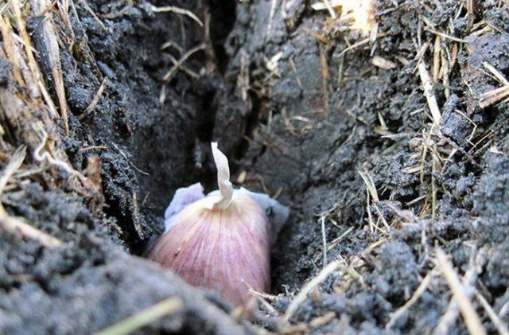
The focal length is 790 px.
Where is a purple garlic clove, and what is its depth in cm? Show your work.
Location: (220, 236)
Edge pixels: (212, 142), (247, 300)
Size in the image = √((247 - 212)² + (300 - 142)²) = 162 px
Real size ≈ 3.1 cm
Depth = focal length × real size / size in the image = 790 × 3.1 / 162 = 15.1 cm
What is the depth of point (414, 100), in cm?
15.6
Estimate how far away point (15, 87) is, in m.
0.130
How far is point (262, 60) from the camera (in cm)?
18.3
